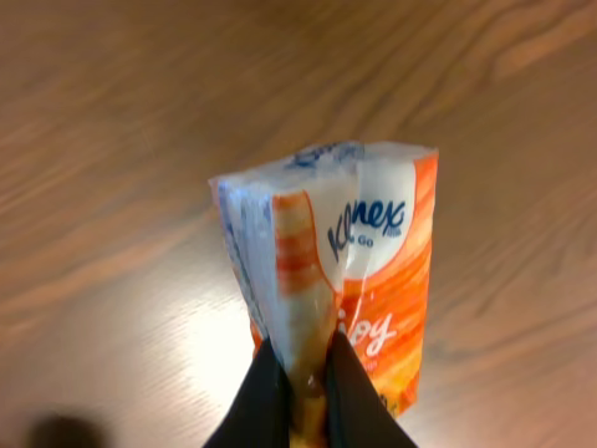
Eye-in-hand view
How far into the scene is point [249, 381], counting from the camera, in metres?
Roughly 0.071 m from the viewpoint.
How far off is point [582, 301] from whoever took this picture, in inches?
Its depth is about 14.5 in.
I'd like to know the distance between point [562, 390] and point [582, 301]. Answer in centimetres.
9.3 cm or so.
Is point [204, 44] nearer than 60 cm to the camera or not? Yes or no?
yes
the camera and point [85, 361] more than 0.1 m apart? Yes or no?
yes
